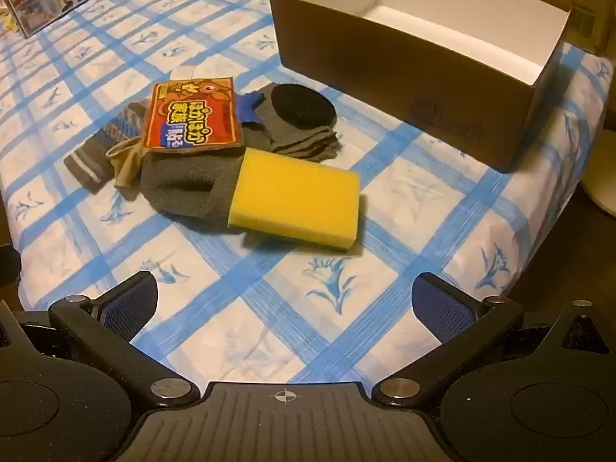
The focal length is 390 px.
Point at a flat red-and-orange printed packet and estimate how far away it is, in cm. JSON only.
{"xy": [195, 121], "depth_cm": 43.0}
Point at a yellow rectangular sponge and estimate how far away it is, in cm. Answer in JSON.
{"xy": [295, 198], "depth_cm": 34.0}
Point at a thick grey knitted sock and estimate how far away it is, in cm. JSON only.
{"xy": [182, 186], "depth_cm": 39.8}
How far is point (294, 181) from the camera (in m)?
0.348
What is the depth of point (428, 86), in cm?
38.1
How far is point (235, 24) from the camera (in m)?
0.662
